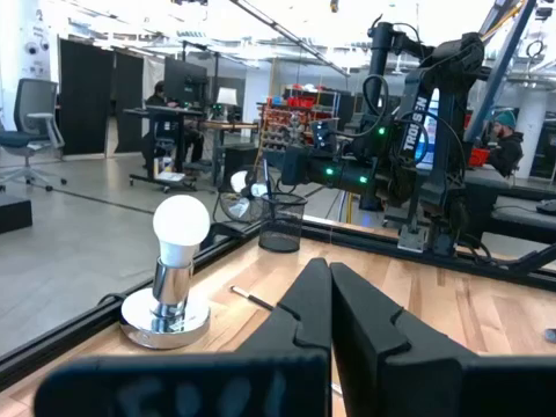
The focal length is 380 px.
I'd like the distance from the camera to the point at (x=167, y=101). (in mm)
Approx. 3618 mm.
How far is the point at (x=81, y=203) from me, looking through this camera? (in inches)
Approx. 108.2 in.
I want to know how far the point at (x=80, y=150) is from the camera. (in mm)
Approx. 3896 mm.
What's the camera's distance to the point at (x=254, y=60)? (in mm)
Approx. 4164 mm.
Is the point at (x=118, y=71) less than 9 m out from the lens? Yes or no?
Yes.
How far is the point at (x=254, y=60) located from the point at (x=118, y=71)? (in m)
Approx. 1.453 m.
